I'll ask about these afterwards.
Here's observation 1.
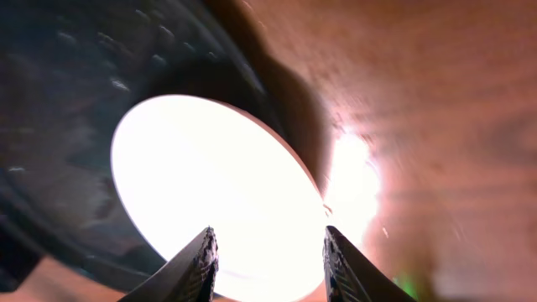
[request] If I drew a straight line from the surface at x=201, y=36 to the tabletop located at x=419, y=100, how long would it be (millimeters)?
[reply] 143
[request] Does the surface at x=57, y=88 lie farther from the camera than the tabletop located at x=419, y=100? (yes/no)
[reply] Yes.
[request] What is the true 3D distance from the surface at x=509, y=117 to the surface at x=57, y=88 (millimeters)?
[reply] 323
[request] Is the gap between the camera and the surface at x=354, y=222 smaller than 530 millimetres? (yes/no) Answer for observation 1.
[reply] Yes.
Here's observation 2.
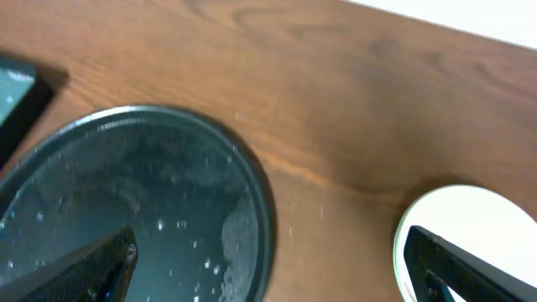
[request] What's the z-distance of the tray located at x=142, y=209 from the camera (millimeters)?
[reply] 350
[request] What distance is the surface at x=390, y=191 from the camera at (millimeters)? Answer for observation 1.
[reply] 199
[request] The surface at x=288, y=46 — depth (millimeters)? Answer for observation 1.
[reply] 169
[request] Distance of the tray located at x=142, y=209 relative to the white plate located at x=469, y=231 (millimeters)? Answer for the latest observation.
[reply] 416
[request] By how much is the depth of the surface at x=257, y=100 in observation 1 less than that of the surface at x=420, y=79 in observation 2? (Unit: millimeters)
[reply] 236
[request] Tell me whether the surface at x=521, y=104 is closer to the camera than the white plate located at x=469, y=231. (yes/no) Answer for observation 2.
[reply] No.
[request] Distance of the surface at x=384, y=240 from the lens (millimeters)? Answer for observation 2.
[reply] 341
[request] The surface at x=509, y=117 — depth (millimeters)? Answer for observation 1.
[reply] 158
